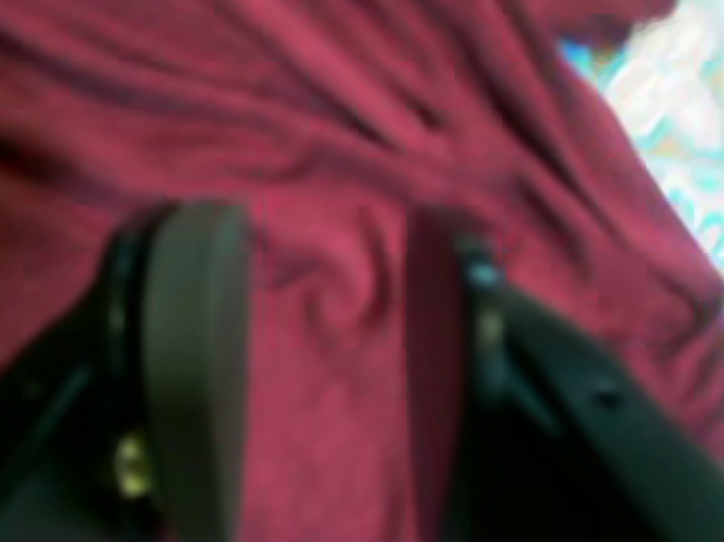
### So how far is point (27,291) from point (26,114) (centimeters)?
Estimated: 4.6 centimeters.

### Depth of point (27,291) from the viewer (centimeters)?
Around 19.4 centimeters.

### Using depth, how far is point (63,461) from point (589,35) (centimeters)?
Approximately 29.5 centimeters.

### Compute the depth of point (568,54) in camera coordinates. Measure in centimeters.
31.7 centimeters from the camera.

